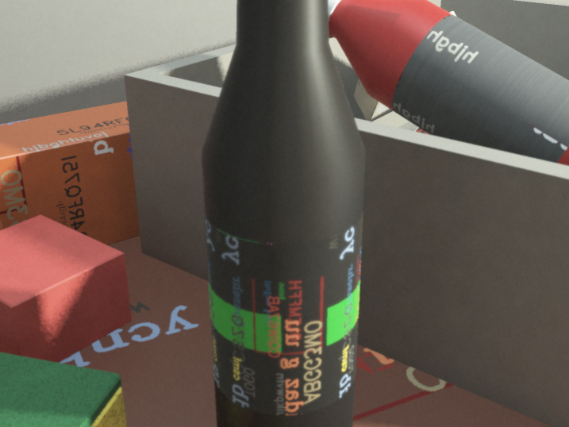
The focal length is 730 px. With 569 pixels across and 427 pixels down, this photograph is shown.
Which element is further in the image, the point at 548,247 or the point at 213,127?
the point at 548,247

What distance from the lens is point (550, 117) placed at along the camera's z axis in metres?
0.349

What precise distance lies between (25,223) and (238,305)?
0.207 m

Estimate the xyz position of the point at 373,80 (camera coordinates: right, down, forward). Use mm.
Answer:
(48, -71, 390)

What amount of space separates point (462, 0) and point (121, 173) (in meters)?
0.388

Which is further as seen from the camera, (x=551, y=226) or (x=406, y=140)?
(x=406, y=140)

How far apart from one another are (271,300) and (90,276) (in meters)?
0.151

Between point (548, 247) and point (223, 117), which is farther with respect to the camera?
point (548, 247)

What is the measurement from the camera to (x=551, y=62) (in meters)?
0.659

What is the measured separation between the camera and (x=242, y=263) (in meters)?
0.258

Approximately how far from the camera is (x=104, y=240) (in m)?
0.491

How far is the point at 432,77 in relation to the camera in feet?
1.212

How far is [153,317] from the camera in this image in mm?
416

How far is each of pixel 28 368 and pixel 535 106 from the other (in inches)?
10.41

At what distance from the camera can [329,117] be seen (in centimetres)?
24.4

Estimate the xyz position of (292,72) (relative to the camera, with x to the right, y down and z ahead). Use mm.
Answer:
(3, -46, 237)

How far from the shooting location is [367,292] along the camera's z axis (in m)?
0.374
